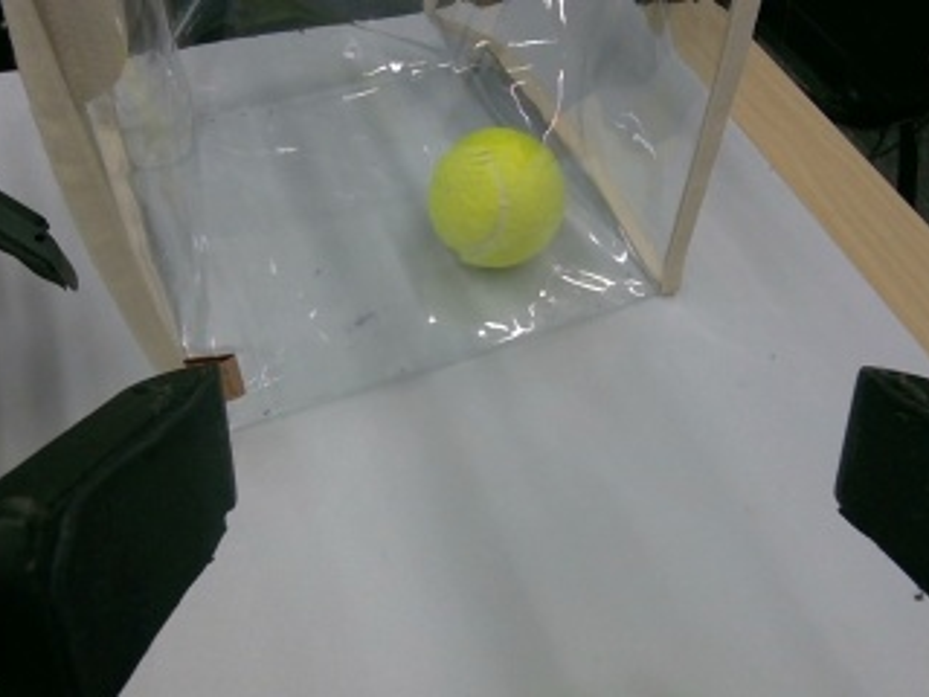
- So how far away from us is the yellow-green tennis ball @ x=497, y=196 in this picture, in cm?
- 28 cm
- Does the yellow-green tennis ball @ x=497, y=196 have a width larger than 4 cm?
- yes
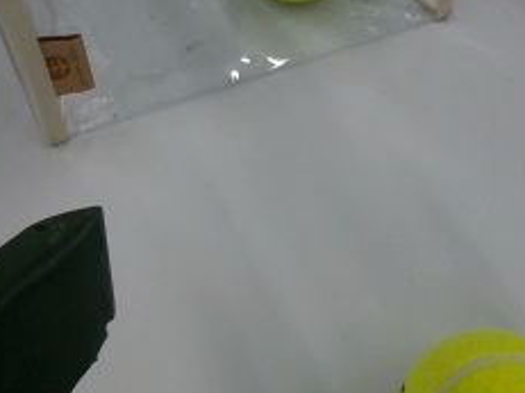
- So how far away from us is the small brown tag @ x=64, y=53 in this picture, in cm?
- 21 cm
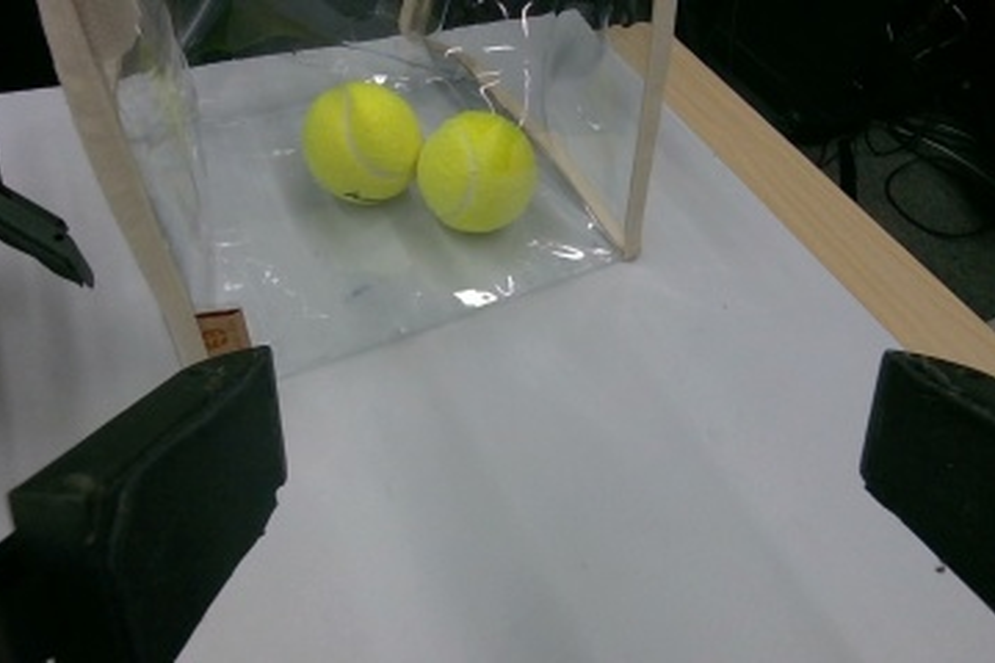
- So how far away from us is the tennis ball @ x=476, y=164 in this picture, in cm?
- 31 cm
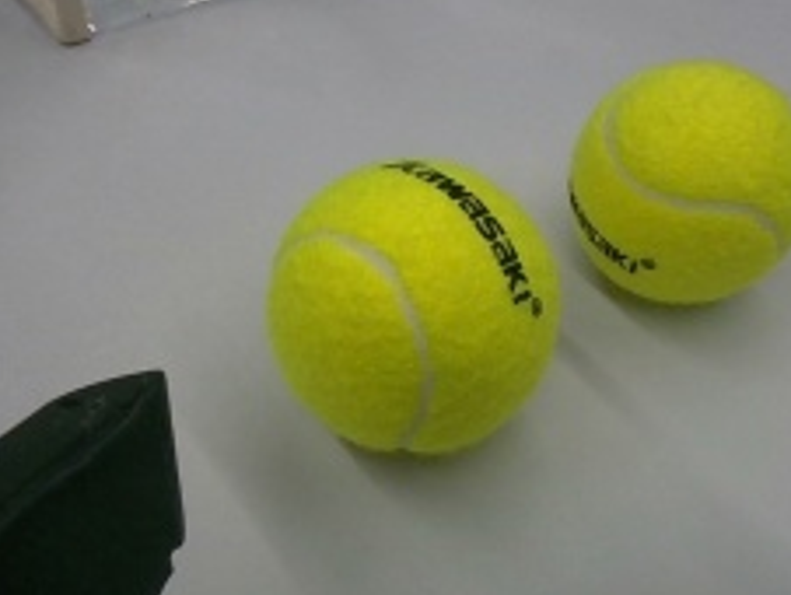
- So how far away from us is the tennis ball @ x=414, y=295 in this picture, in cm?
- 15 cm
